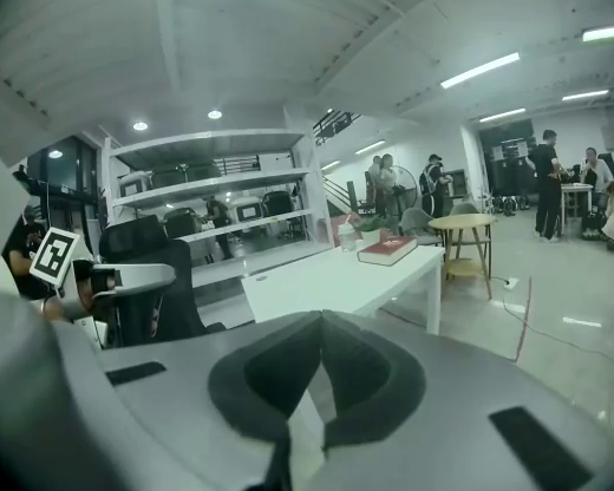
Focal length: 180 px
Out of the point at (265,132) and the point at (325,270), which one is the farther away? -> the point at (265,132)
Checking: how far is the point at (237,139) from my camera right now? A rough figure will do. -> 5 ft
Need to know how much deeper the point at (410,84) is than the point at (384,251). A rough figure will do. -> 4 ft
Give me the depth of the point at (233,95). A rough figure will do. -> 6 ft
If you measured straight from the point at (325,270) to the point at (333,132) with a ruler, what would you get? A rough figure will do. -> 19 ft
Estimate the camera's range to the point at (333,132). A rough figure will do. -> 16 ft
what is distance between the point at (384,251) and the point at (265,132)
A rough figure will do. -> 5 ft
